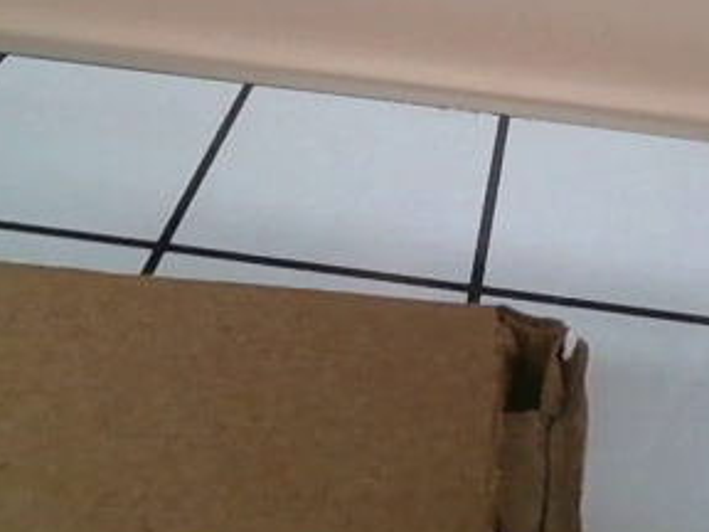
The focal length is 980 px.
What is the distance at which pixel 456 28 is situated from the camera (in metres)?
0.39

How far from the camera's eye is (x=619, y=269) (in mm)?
304

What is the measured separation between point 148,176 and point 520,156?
0.427ft

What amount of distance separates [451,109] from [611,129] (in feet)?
0.21

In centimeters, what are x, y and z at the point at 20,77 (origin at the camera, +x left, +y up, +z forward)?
(12.7, 7.2, 38.8)

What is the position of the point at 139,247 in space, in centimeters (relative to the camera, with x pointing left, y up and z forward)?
(6.7, 0.6, 31.3)

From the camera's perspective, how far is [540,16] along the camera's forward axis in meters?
0.38

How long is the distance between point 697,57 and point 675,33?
1.4cm

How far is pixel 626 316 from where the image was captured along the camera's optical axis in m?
0.29

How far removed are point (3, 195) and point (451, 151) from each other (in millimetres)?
153

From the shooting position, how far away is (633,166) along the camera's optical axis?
345mm

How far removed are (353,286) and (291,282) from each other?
0.02m

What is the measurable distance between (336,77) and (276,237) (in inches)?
4.37

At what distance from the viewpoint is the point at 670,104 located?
1.266ft

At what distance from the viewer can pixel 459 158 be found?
348 mm

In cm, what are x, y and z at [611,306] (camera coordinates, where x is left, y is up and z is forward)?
(-7.9, -1.2, 29.2)

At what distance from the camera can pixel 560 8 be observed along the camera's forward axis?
37.7cm

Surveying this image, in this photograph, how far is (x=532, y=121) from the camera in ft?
1.20
